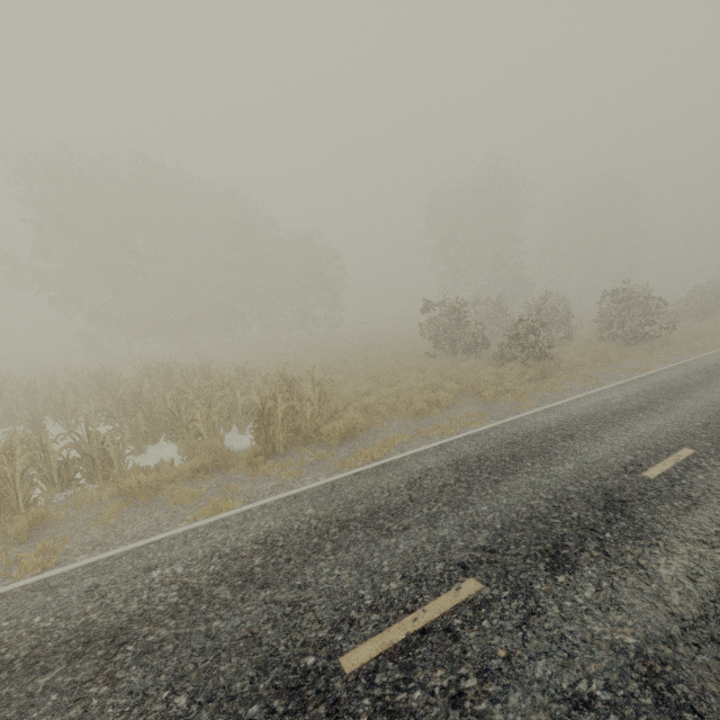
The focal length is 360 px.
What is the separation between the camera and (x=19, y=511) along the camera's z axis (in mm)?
7008

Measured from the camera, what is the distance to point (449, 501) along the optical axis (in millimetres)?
5902

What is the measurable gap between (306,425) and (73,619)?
20.2 ft

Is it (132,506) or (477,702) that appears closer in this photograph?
(477,702)

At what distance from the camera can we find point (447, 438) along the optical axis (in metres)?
9.17

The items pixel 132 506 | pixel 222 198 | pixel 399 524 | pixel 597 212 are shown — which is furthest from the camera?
pixel 597 212

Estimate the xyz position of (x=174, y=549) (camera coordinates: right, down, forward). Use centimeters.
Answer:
(-275, 281, 534)

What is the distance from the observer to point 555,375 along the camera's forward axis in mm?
14570

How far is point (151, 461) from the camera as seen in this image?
10.7 meters

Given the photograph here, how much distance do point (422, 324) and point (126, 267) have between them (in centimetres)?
2237

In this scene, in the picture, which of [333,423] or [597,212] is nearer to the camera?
[333,423]

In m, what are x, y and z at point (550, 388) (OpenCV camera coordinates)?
(6.79, 1.02, 12.81)

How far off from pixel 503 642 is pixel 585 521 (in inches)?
98.5

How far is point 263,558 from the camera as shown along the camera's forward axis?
16.1ft

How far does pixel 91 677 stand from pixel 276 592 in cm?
179

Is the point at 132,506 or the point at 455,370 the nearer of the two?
the point at 132,506

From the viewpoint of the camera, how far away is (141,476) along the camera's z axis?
23.3 feet

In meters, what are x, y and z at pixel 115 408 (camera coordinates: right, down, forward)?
(-8.14, 1.63, 11.98)

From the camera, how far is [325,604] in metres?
4.03

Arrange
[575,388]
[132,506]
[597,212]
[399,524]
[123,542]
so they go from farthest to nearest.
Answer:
[597,212] → [575,388] → [132,506] → [123,542] → [399,524]

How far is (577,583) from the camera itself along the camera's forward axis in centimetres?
404
